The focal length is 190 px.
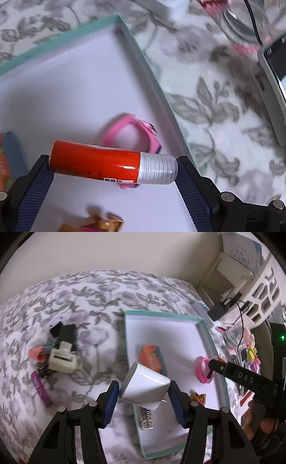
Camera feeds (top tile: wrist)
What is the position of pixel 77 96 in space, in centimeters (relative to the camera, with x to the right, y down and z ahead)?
(-7.0, -2.1, 20.2)

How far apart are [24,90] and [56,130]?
0.07 meters

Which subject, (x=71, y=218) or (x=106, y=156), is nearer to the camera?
(x=106, y=156)

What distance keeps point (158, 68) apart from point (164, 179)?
0.453ft

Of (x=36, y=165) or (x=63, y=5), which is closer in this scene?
(x=36, y=165)

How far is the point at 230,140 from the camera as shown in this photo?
7.39 inches

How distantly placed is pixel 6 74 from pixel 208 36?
0.27 m

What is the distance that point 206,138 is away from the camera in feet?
0.62

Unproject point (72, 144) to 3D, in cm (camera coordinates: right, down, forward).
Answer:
(-4.0, 1.7, 10.5)

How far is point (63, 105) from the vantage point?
7.82 inches

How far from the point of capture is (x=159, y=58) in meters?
0.22

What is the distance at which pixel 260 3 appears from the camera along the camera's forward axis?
0.735 feet

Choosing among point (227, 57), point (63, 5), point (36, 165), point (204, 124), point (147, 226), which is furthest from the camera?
point (63, 5)

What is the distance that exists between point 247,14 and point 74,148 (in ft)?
0.93

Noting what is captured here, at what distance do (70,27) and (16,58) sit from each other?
0.09 meters

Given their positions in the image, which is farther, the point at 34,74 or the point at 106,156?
the point at 34,74

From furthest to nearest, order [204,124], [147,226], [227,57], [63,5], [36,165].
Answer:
[63,5] → [227,57] → [204,124] → [147,226] → [36,165]

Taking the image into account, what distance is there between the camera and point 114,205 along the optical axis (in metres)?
0.17

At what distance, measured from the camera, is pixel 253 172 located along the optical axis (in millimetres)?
178

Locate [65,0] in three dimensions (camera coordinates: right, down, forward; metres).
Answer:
(-0.120, -0.188, 0.255)

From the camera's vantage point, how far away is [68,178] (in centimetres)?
17.5

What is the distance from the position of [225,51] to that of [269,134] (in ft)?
0.37

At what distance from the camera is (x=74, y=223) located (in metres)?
0.16
